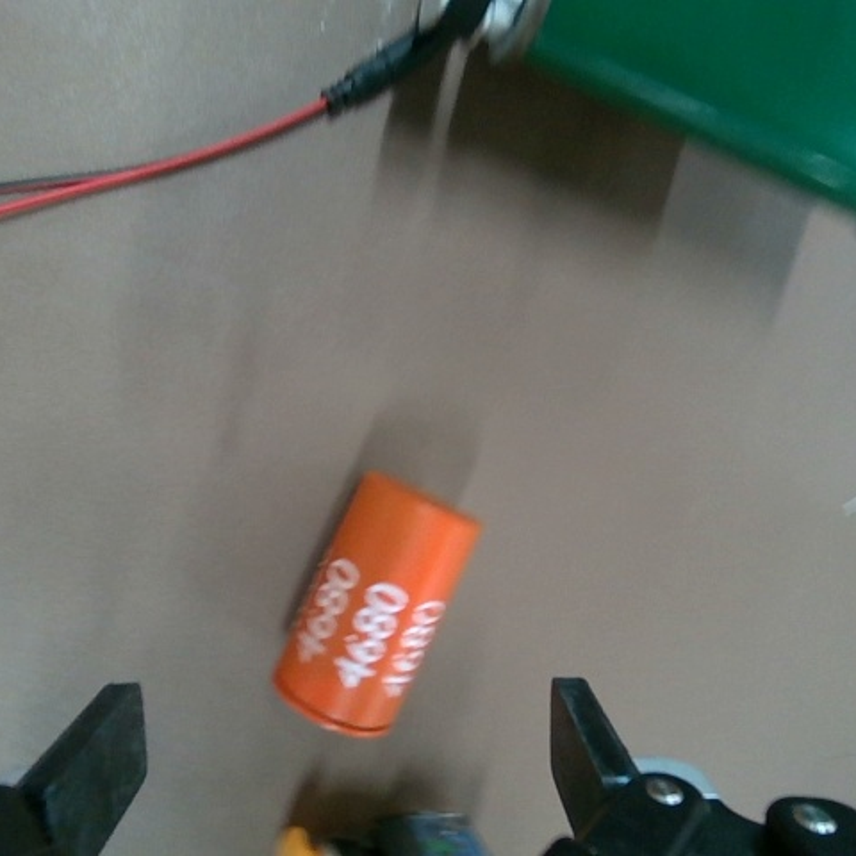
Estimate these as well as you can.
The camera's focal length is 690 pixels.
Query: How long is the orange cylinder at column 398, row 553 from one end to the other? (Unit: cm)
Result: 8.2
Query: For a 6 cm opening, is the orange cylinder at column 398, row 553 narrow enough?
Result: yes
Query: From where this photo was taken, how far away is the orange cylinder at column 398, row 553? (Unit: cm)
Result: 22.2
